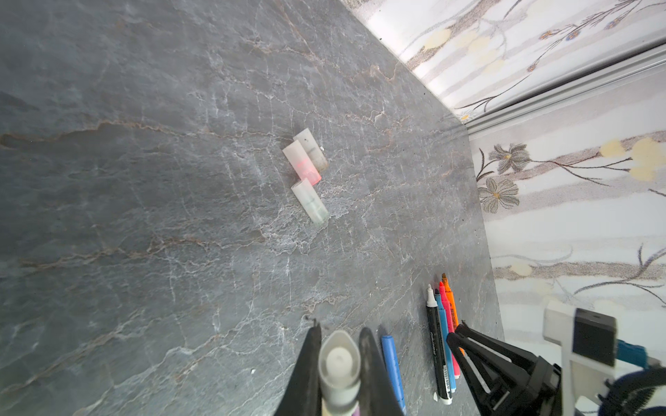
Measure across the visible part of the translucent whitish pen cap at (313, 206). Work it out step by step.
Real size ~ 3.6 cm
Edge pixels: (298, 182), (323, 221)
Size in pixels = sqrt((323 - 298)**2 + (221 - 182)**2) = 46 px
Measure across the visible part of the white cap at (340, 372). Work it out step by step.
Real size ~ 1.2 cm
Edge pixels: (318, 372), (359, 373)
Size in pixels = sqrt((359 - 318)**2 + (373 - 372)**2) = 41 px
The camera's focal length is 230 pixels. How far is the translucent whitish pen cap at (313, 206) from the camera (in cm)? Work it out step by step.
Distance = focal length * real size / size in pixels = 230 * 3.6 / 46 = 18.0 cm
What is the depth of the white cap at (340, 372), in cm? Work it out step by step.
Distance = focal length * real size / size in pixels = 230 * 1.2 / 41 = 6.7 cm
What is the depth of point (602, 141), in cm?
54.8
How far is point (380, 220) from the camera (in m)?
0.272
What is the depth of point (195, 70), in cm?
14.9
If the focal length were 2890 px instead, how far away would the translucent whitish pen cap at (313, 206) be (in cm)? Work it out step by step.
Distance = focal length * real size / size in pixels = 2890 * 3.6 / 46 = 226.2 cm
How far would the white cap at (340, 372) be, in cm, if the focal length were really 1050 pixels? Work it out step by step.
Distance = focal length * real size / size in pixels = 1050 * 1.2 / 41 = 30.7 cm
